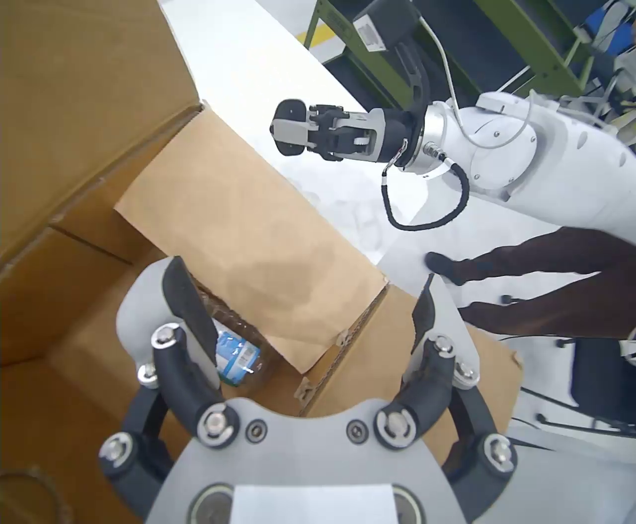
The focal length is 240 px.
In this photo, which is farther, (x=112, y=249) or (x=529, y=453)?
(x=529, y=453)

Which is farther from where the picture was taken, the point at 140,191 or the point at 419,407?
the point at 140,191

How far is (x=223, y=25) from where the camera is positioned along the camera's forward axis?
0.410 metres

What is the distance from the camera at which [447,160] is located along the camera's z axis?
23.3 cm

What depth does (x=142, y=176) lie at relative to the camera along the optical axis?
0.665 feet

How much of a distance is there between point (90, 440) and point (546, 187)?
20.68 inches

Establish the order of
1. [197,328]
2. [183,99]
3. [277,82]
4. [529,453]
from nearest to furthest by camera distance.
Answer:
[197,328], [183,99], [529,453], [277,82]

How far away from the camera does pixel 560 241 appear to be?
73.7cm

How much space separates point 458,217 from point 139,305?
1550 mm

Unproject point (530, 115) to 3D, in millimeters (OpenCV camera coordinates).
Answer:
(225, -151, 220)

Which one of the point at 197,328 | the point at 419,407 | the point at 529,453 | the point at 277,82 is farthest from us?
the point at 277,82

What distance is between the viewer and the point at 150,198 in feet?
0.667

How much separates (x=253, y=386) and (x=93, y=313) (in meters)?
0.212

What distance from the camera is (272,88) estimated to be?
414 mm

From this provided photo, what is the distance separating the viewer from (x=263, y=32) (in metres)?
0.433

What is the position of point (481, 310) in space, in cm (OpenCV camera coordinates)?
(76.8, 20.5, 103.0)

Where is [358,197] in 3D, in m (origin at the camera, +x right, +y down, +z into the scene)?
(0.083, -0.112, 0.395)

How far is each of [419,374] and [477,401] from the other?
2.1 cm

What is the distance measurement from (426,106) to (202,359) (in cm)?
28.4

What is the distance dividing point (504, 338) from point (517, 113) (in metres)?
1.485

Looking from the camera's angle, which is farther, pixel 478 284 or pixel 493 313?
pixel 478 284

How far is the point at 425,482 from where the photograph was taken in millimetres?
47

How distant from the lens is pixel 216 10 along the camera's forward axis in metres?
0.410
